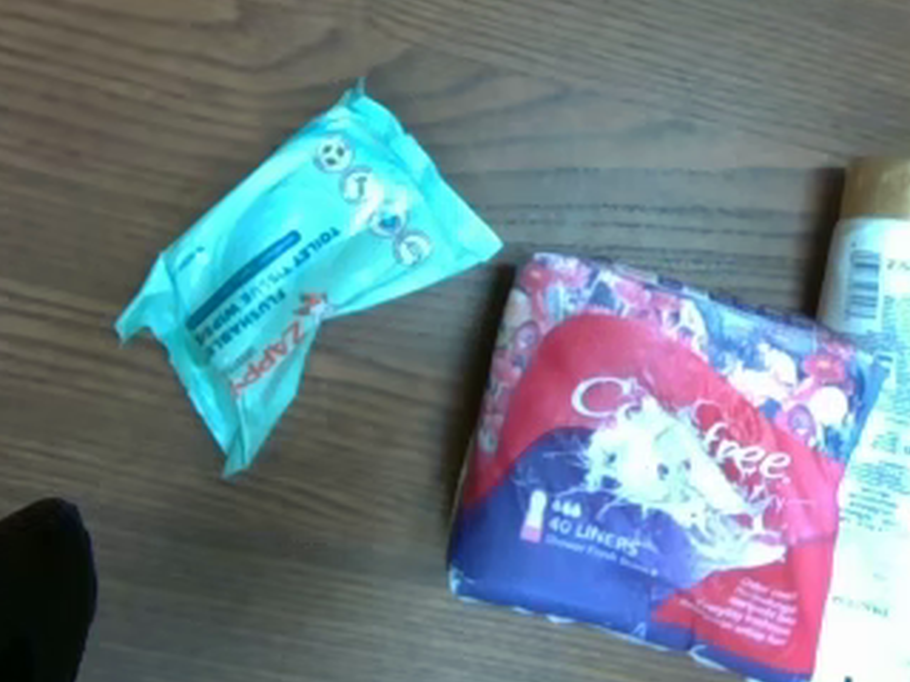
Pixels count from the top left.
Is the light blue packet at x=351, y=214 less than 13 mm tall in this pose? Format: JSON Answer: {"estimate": false}
